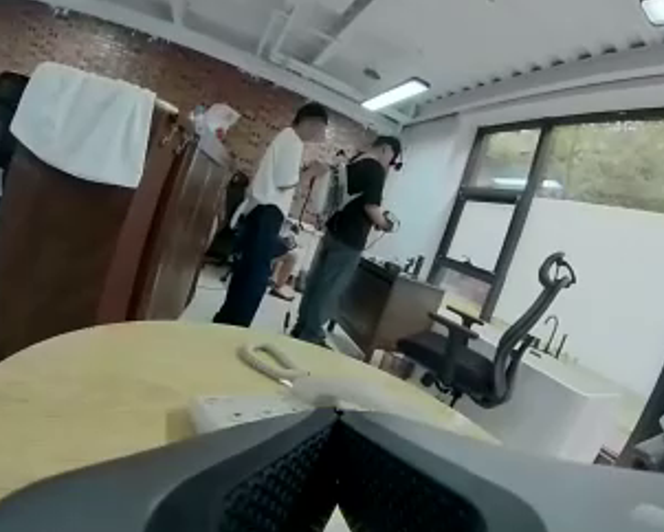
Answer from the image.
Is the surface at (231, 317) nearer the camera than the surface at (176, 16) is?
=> yes
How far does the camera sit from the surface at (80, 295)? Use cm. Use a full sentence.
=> The distance from the camera to the surface at (80, 295) is 72 cm.
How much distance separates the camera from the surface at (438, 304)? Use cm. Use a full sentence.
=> From where the picture was taken, the surface at (438, 304) is about 238 cm away.
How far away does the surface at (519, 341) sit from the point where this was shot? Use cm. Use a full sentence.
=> The surface at (519, 341) appears at a camera distance of 143 cm.
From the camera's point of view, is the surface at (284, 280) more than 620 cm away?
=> no
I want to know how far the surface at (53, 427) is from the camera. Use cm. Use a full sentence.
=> Seen from the camera, the surface at (53, 427) lies at a depth of 19 cm.
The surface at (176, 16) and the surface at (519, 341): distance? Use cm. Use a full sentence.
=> The distance of the surface at (176, 16) from the surface at (519, 341) is about 465 cm.
